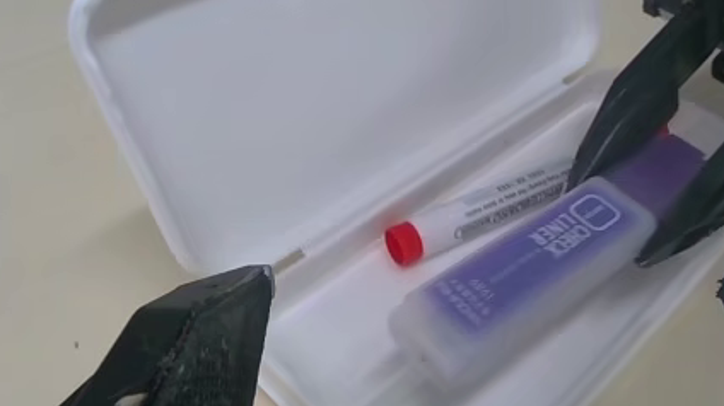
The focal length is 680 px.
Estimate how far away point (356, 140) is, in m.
0.221
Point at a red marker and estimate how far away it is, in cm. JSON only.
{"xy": [484, 212], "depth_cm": 23.6}
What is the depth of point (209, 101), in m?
0.179
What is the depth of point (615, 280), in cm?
21.6
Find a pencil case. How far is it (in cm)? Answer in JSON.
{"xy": [332, 72], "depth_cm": 20.4}
